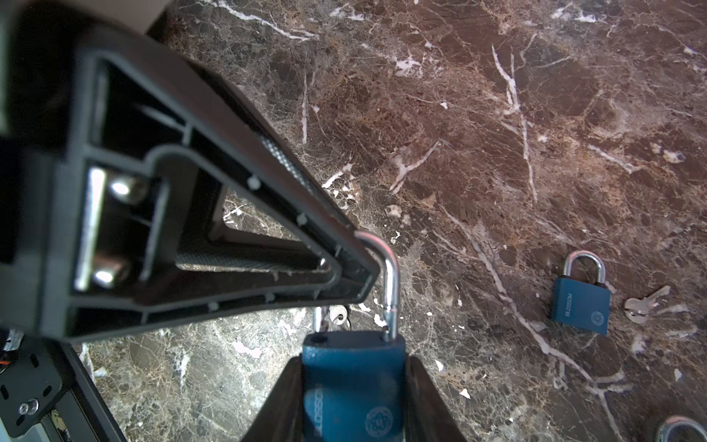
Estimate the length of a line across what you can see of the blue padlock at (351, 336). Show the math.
Physical size ≈ 3.4 cm
Edges: (307, 336), (400, 336)
Size in pixels = 400 - 307 = 93 px
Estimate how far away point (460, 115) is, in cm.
26.2
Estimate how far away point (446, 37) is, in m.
0.282
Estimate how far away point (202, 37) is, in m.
0.329
